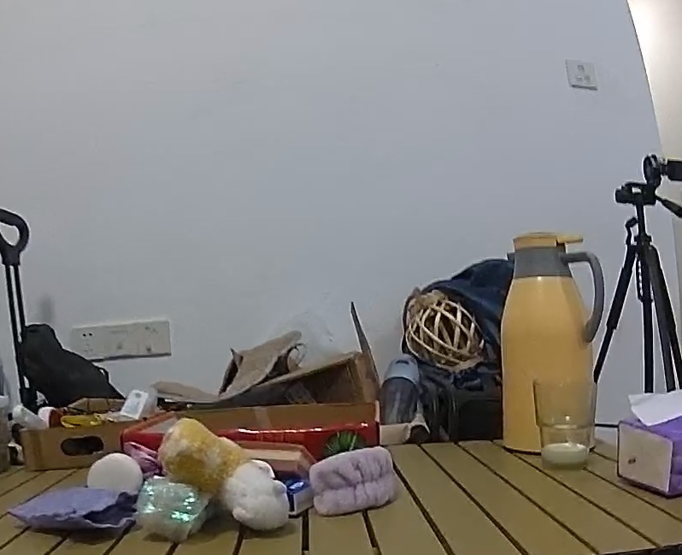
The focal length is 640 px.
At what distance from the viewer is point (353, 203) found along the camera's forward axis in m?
1.57

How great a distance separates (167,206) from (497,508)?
1.19 meters

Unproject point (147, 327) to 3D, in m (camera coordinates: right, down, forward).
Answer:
(-0.472, 0.115, 1.509)

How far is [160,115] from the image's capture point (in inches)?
61.64

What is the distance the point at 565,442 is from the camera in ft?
2.43

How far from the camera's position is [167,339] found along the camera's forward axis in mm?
1510

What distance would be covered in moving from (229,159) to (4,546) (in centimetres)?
119.5

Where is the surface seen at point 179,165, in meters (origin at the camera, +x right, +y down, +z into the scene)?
(-0.391, -0.293, 1.555)

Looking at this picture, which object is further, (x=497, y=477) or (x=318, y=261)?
(x=318, y=261)

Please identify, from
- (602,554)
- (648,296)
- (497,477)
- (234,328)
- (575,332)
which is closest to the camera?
(602,554)

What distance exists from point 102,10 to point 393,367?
126.0 cm

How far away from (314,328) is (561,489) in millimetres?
905

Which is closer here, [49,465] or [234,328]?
[49,465]

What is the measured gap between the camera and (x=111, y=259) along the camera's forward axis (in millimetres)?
1520

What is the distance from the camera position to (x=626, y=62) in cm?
167.4

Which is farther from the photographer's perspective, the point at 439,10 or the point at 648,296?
the point at 439,10

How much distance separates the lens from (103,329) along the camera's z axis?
1502mm

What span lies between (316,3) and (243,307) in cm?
85.6

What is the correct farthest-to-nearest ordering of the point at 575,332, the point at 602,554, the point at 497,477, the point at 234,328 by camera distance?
1. the point at 234,328
2. the point at 575,332
3. the point at 497,477
4. the point at 602,554

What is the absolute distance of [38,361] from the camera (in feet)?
4.12

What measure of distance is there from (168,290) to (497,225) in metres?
0.83

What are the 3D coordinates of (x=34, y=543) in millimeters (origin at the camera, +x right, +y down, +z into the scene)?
(-288, 239, 507)

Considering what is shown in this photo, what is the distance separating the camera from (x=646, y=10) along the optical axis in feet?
9.77
